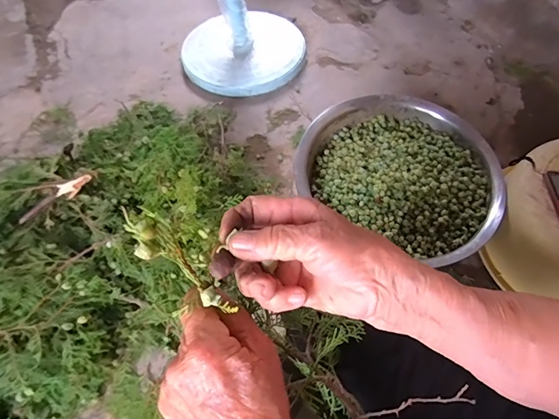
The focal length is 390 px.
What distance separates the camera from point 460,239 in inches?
30.43

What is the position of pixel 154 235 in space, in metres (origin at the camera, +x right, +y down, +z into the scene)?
(-0.082, 0.017, 0.283)

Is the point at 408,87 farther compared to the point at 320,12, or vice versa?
the point at 320,12

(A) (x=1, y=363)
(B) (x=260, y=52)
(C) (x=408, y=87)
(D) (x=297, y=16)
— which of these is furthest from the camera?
(D) (x=297, y=16)

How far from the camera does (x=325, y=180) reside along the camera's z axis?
2.946ft

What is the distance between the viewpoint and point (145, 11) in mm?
1511

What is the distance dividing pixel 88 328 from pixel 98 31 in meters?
1.120

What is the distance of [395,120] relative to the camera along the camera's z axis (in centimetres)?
97.8

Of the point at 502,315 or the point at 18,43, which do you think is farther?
the point at 18,43

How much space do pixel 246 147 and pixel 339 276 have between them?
0.908 m

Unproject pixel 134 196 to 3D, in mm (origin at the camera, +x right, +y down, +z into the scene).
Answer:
(-329, -33, 973)

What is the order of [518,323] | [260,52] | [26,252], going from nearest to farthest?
1. [518,323]
2. [26,252]
3. [260,52]

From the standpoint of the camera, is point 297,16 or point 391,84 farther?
point 297,16

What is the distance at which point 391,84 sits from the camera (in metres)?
1.199

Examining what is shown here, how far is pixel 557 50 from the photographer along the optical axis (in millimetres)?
1033

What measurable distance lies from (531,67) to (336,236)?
1217 mm

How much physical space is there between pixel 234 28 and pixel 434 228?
87.2 cm

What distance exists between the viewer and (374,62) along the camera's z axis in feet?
4.147

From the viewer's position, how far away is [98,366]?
80.4 centimetres

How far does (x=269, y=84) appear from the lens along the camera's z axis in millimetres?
1202

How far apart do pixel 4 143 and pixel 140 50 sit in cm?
50.1

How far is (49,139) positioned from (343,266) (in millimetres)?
1133

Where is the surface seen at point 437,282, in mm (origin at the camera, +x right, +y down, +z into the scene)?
(108, 49, 256)
